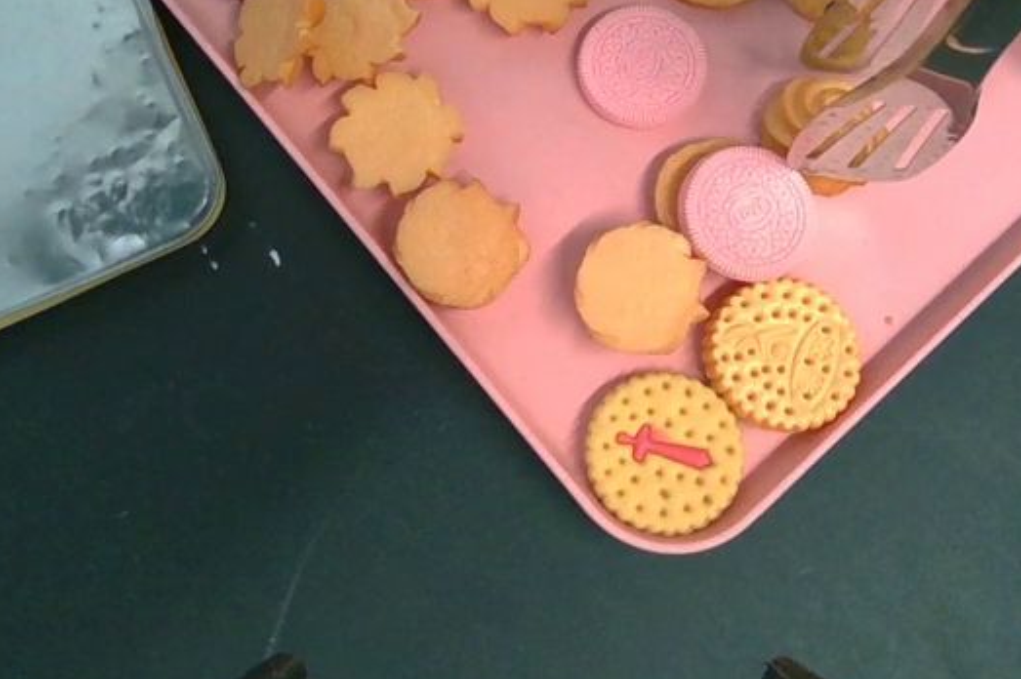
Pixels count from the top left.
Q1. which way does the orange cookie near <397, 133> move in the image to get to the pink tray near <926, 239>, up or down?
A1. down

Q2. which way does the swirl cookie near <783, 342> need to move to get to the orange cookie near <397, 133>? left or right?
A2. left

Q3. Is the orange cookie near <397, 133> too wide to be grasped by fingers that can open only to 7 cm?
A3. no

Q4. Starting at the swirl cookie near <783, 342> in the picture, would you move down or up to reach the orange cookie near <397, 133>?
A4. up

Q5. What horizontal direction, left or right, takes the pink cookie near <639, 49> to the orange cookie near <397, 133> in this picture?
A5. left

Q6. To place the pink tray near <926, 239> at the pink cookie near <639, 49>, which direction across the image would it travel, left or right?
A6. left

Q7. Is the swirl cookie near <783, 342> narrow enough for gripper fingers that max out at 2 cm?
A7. no

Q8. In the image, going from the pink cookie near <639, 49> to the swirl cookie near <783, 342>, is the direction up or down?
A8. down

